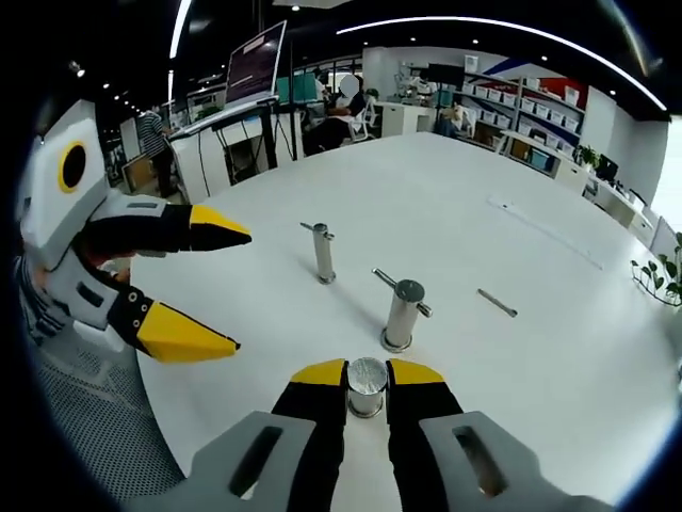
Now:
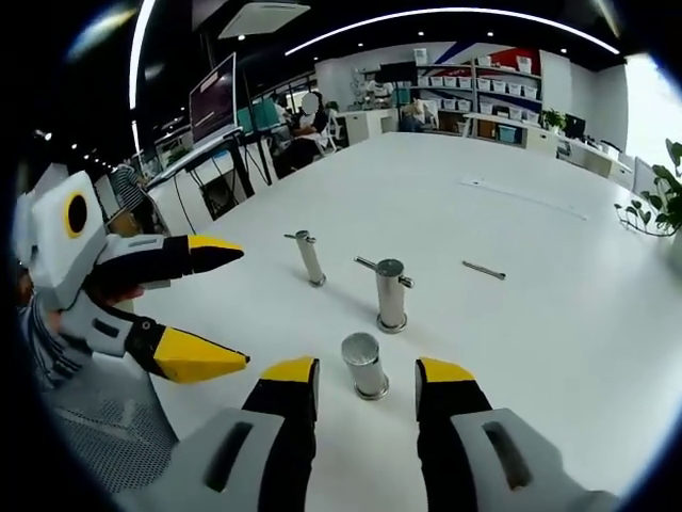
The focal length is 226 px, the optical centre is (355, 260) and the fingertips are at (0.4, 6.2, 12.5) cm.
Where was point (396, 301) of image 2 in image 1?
[407, 323]
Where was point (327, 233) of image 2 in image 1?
[345, 227]
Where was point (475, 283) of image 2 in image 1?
[487, 316]
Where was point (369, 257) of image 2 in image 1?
[388, 273]
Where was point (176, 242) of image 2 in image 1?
[177, 213]
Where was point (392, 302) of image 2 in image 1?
[402, 323]
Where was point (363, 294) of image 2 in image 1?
[372, 304]
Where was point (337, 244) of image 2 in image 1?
[353, 243]
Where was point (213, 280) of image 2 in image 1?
[214, 258]
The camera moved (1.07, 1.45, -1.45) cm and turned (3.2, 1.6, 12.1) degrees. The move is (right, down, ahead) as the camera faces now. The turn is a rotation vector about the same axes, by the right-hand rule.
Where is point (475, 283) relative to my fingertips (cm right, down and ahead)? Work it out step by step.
Same point in image 1: (487, 316)
Lens distortion: too large to triangulate
Depth by eye ≈ 20.8 cm
Right of the camera ≈ 12.4 cm
Down from the camera ≈ 2.4 cm
Offset = (right, down, depth) - fingertips = (12.4, 2.4, 20.8) - (0.4, 6.2, 12.5) = (12.0, -3.8, 8.3) cm
Between the fingers? no
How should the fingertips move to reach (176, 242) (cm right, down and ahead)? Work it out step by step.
Same point in image 1: (177, 213)
Lens distortion: too large to triangulate
Depth by eye ≈ 13.6 cm
Right of the camera ≈ -14.1 cm
Down from the camera ≈ -1.4 cm
Offset = (right, down, depth) - fingertips = (-14.1, -1.4, 13.6) - (0.4, 6.2, 12.5) = (-14.5, -7.6, 1.1) cm
Between the fingers? no
